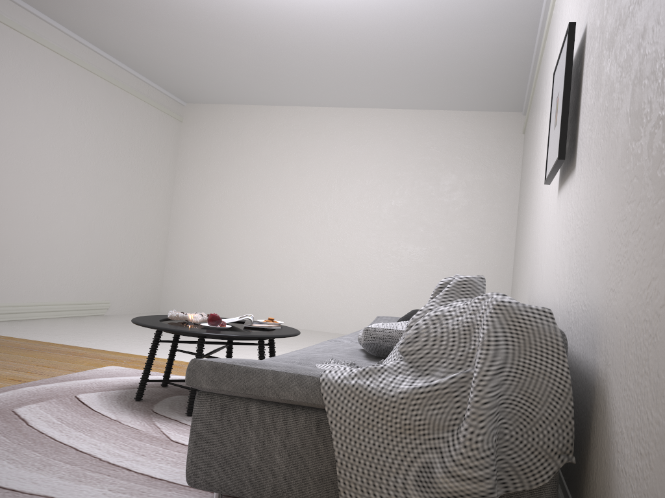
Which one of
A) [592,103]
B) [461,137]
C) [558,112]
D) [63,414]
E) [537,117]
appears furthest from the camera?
[461,137]

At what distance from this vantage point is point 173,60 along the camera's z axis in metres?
7.00

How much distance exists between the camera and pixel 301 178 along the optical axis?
832 cm

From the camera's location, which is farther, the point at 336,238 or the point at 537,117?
the point at 336,238

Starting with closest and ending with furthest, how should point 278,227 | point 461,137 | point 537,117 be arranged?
1. point 537,117
2. point 461,137
3. point 278,227

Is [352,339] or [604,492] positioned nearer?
[604,492]

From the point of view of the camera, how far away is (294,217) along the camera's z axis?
27.3ft

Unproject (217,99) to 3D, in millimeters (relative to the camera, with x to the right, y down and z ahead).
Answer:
(-2025, -2211, 8461)

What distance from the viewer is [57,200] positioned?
6.46 meters

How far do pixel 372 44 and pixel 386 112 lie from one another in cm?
219

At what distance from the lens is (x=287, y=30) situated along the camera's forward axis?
5.81m

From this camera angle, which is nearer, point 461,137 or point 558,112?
point 558,112

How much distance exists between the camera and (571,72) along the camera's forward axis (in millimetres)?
2352

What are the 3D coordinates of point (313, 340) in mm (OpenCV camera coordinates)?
(-496, 1091, 6876)

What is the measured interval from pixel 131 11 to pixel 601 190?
17.9 ft

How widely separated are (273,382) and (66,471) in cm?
94

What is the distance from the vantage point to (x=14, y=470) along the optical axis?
1.98 m

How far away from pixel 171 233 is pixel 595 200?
25.6 feet

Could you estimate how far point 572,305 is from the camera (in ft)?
6.81

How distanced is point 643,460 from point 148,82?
803 cm

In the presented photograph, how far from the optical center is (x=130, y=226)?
25.6 ft

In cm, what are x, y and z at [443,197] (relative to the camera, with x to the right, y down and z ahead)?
(120, -71, 785)

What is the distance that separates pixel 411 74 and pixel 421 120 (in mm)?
1337
